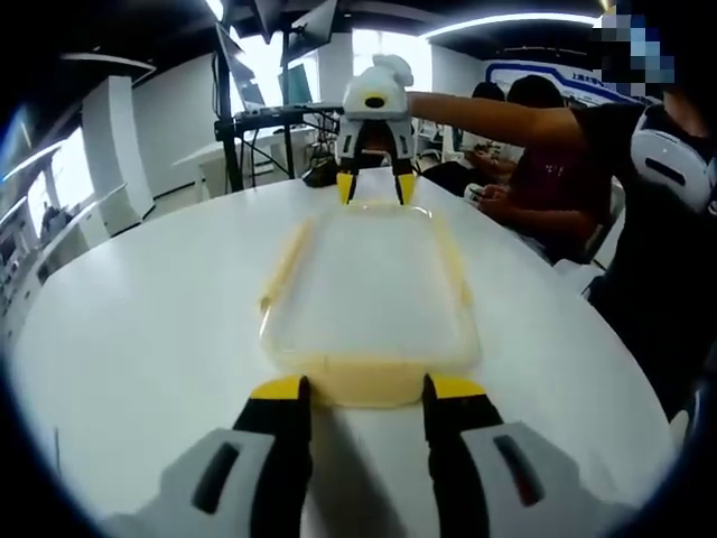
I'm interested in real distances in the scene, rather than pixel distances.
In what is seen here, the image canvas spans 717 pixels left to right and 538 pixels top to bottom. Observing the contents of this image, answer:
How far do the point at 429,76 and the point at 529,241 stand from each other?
5101 mm

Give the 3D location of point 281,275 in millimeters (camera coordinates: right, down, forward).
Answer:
(-69, 6, 195)

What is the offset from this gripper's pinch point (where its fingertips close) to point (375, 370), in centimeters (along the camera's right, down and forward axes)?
(1.0, 0.7, 0.1)

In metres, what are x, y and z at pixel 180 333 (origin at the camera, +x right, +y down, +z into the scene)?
(-0.146, 0.052, 0.144)

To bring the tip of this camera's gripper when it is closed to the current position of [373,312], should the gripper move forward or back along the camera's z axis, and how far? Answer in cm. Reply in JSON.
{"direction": "forward", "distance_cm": 4.1}

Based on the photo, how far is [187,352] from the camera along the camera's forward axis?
131mm

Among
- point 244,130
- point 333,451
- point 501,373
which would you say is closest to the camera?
point 333,451

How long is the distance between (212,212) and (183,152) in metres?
4.58

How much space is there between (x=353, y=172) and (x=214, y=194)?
8.487 feet

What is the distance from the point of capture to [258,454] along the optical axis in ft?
0.17

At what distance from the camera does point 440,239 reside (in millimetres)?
238

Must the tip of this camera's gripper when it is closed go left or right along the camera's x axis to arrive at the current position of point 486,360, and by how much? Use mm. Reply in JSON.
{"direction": "right", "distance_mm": 82}

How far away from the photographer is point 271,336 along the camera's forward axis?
14.7 cm

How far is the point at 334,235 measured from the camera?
246mm

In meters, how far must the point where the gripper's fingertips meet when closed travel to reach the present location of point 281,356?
0.05

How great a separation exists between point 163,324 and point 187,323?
32 mm

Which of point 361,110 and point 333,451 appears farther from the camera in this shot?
point 361,110

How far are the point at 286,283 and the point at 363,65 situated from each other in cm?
516.8

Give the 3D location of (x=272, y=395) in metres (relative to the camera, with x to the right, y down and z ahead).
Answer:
(-0.039, 0.054, 0.086)

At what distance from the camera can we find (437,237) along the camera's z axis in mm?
241

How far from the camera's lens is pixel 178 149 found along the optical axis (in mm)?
2956

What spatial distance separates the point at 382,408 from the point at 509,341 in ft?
0.32

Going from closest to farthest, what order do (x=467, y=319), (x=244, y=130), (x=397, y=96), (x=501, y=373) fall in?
(x=501, y=373), (x=467, y=319), (x=397, y=96), (x=244, y=130)

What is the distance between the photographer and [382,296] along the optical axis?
17.7 cm

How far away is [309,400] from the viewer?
105mm

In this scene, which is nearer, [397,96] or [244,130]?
[397,96]

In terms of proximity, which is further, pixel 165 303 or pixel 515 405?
pixel 165 303
